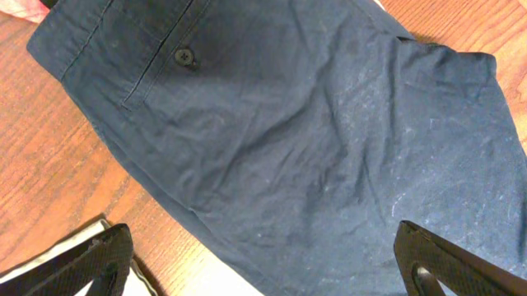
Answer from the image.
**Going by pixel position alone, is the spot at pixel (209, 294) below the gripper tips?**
yes

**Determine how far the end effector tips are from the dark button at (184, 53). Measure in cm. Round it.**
approximately 20 centimeters

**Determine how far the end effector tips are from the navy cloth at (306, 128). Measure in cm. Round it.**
approximately 17 centimeters

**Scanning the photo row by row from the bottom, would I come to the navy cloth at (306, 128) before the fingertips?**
no

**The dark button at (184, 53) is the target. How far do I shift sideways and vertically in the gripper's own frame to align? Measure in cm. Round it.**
left: 7 centimeters / up: 5 centimeters

